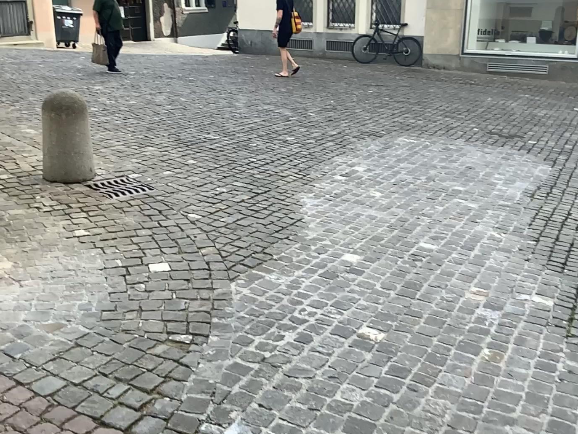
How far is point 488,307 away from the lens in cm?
357

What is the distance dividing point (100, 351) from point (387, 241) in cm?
221

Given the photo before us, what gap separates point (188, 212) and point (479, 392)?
257 cm

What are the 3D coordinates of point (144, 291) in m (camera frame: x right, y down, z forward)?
(-0.73, 0.38, 3.40)

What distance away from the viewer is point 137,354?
2.79m

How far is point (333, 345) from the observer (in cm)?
299

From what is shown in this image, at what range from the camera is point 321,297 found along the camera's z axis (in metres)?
3.48

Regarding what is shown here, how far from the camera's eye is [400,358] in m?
2.94

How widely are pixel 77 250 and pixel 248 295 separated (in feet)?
3.68

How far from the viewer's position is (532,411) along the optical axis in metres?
2.60

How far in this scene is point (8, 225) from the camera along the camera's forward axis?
13.9 ft

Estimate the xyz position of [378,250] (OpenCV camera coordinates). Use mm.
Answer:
(565, 212, 4246)

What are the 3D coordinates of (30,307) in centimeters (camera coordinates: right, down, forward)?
(-121, 42, 314)

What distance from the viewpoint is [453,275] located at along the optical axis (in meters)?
3.97

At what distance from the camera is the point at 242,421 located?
240 cm
